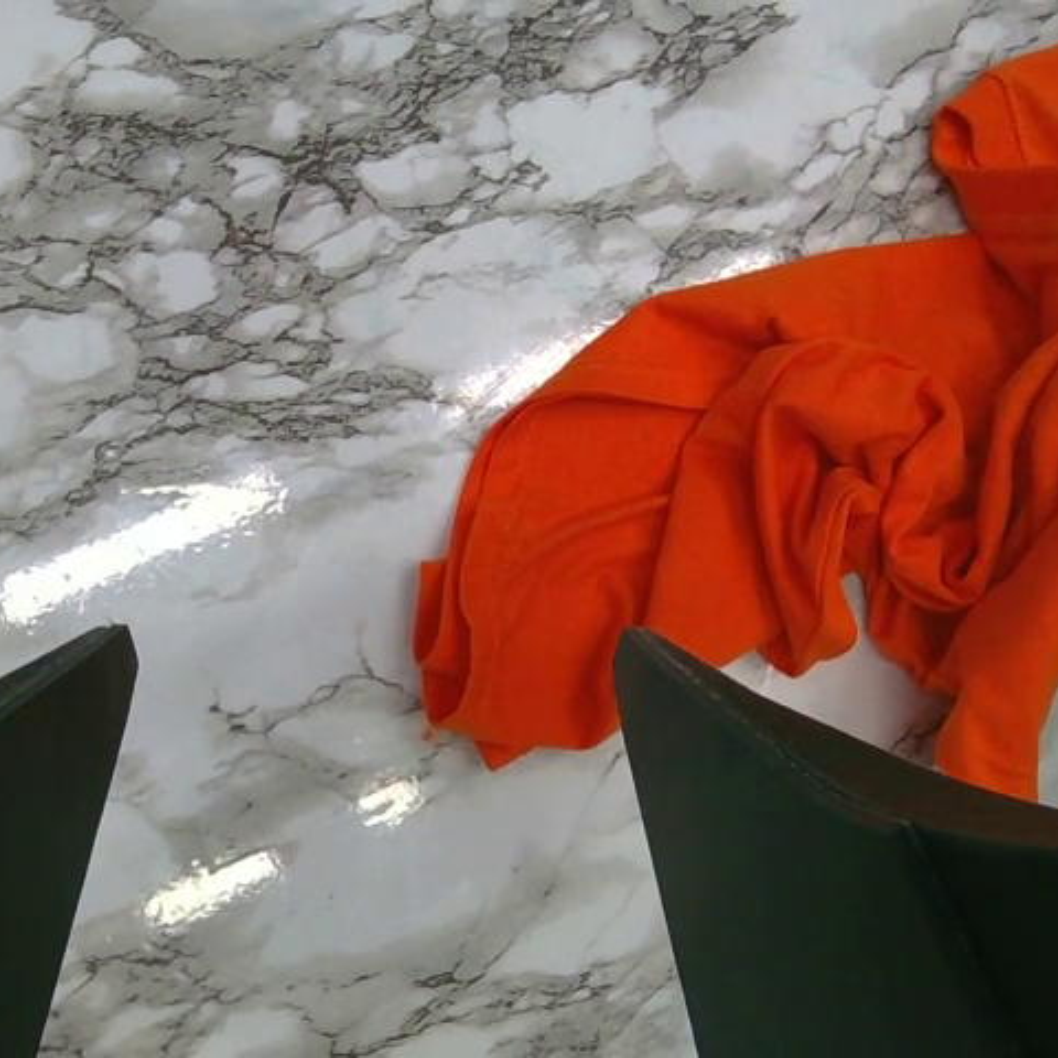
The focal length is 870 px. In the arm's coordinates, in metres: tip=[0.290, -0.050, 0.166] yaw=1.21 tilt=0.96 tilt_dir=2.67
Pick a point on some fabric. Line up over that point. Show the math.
Fabric: at (880, 413)
Spot straight below the gripper: (326, 628)
Gap right in the image ≈ 0.183 m
Gap up in the image ≈ 0.071 m
Image right, in the arm's axes = (cos(yaw), sin(yaw)) = (cos(1.21), sin(1.21)) = (0.353, 0.936)
Image up, in the arm's axes = (-sin(yaw), cos(yaw)) = (-0.936, 0.353)
Move = gap right × image right + gap up × image up = 0.183 × (0.353, 0.936) + 0.071 × (-0.936, 0.353) = (-0.002, 0.196) m
New position = tip + move = (0.290, -0.050) + (-0.002, 0.196) = (0.288, 0.146) m
Distance to move = √((-0.002)² + 0.196²) = 0.196 m
Lined up before moving (within 0.02 m)? 0.196 ≥ 0.02, so no
